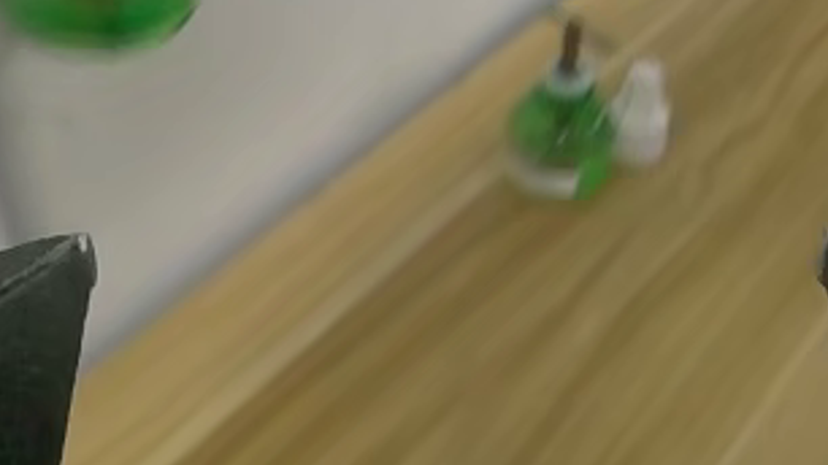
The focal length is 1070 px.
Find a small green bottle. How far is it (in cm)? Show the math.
Location: (564, 131)
Edges: (515, 110), (604, 110)
Apparent size = 604 − 515 = 89 px
Actual size ≈ 3.6 cm
Distance from the camera = focal length × actual size ÷ apparent size = 1070 × 3.6 ÷ 89 = 43.3 cm
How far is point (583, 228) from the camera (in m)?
0.42
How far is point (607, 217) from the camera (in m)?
0.42
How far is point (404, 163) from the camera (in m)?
0.45
